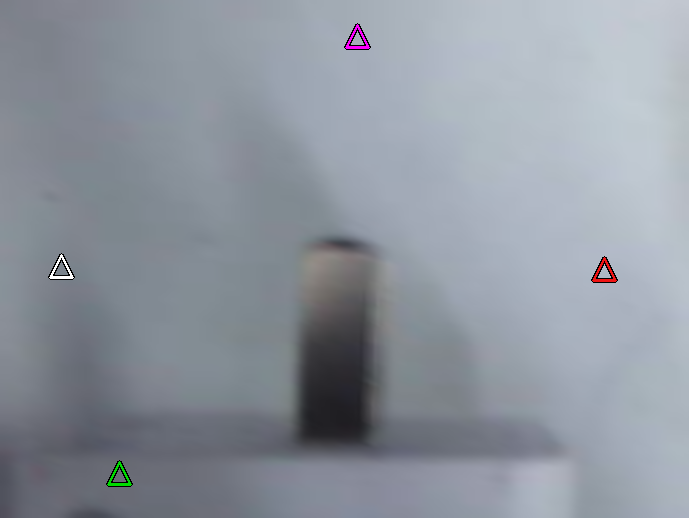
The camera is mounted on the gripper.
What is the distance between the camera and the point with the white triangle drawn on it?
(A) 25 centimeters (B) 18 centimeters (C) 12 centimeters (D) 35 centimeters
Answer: C
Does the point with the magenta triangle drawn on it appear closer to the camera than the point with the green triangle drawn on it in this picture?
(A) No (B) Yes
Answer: A
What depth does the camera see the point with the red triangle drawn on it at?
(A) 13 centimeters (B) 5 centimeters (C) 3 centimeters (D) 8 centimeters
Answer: A
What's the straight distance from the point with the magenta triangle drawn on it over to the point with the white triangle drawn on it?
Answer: 4 centimeters
